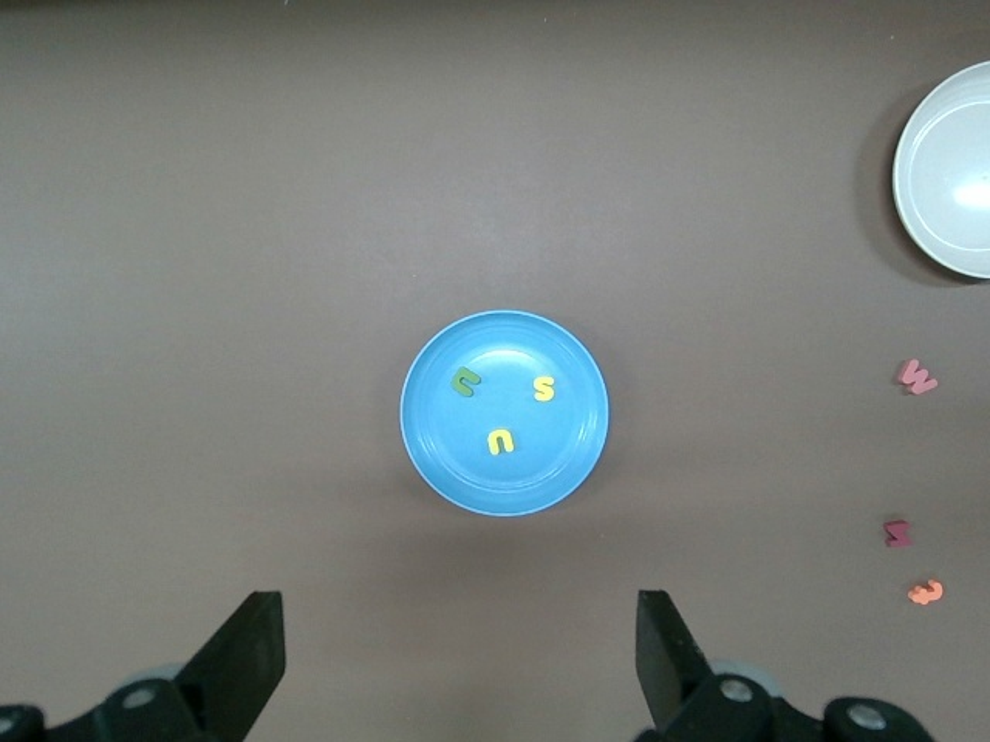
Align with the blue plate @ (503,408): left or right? Right
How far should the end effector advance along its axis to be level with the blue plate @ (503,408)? 42.2 centimetres
